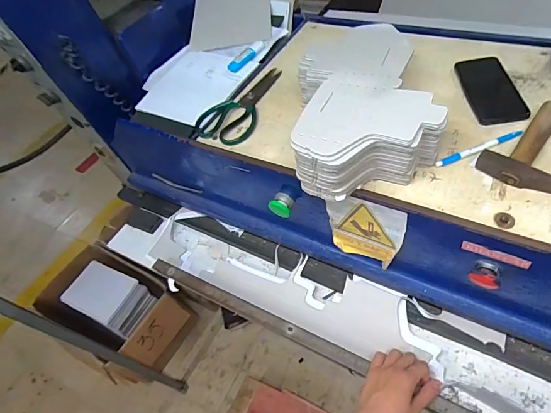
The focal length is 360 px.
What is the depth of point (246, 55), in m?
0.753
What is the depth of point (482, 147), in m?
0.516
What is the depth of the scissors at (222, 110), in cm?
66.8
